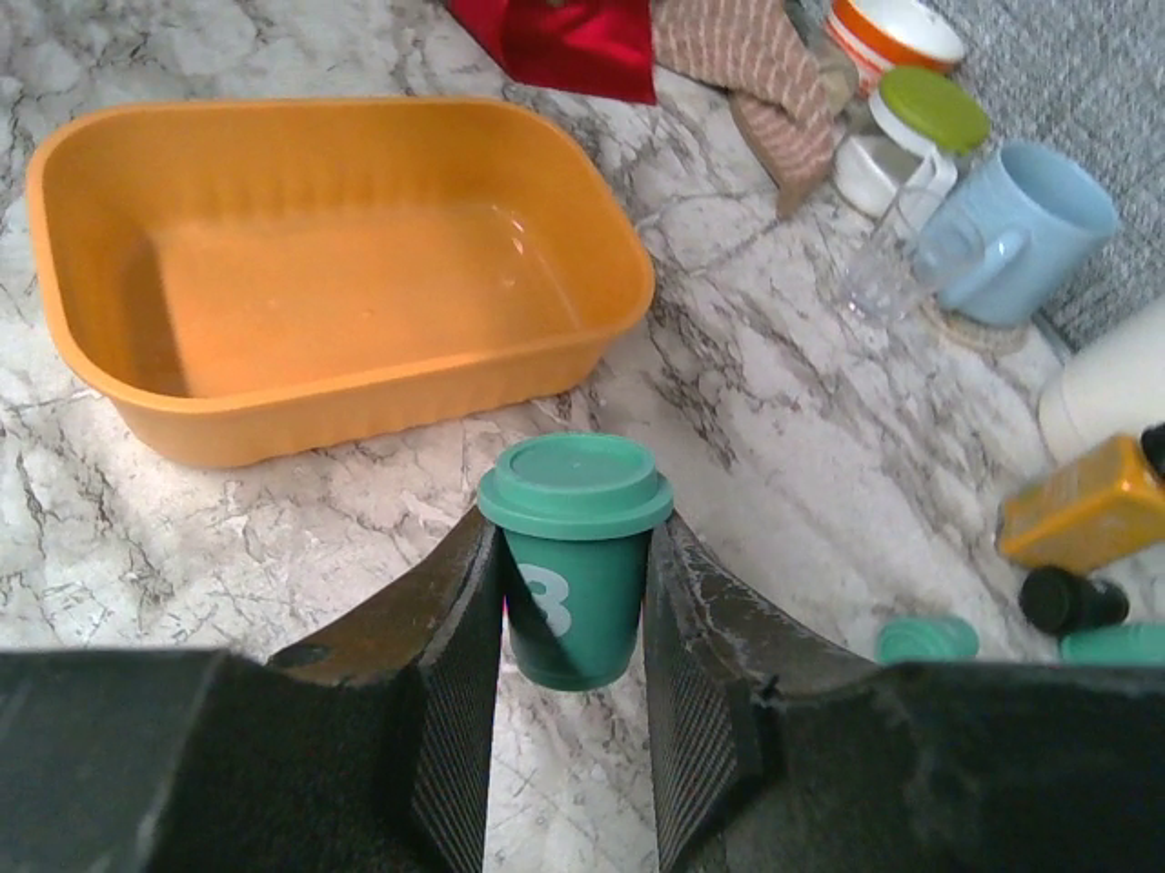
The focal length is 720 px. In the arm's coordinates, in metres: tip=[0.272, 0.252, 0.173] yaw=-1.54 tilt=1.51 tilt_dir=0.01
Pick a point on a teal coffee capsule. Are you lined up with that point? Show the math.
Teal coffee capsule: at (574, 566)
Going straight down, the gripper lands at: (558, 526)
Offset right in the image ≈ -0.002 m
Offset up in the image ≈ -0.018 m
Image right, in the arm's axes = (cos(yaw), sin(yaw)) = (cos(-1.54), sin(-1.54)) = (0.031, -1.000)
Image up, in the arm's axes = (-sin(yaw), cos(yaw)) = (1.000, 0.031)
Move = offset right * image right + offset up * image up = -0.002 * (0.031, -1.000) + (-0.018) * (1.000, 0.031) = (-0.018, 0.001) m
Goal = tip + move = (0.272, 0.252) + (-0.018, 0.001) = (0.254, 0.253) m
Length of the move = sqrt((-0.018)^2 + 0.001^2) = 0.018 m
Lined up (within 0.02 m)? 0.018 < 0.02, so yes
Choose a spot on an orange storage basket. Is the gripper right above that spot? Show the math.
Orange storage basket: at (346, 426)
Going straight down, the gripper lands at: (558, 526)
Offset right in the image ≈ -0.059 m
Offset up in the image ≈ 0.105 m
Image right, in the arm's axes = (cos(yaw), sin(yaw)) = (cos(-1.54), sin(-1.54)) = (0.031, -1.000)
Image up, in the arm's axes = (-sin(yaw), cos(yaw)) = (1.000, 0.031)
Move = offset right * image right + offset up * image up = -0.059 * (0.031, -1.000) + 0.105 * (1.000, 0.031) = (0.103, 0.062) m
Goal = tip + move = (0.272, 0.252) + (0.103, 0.062) = (0.375, 0.314) m
Length of the move = sqrt(0.103^2 + 0.062^2) = 0.120 m
Lined up (within 0.02 m)? 0.120 >= 0.02, so no
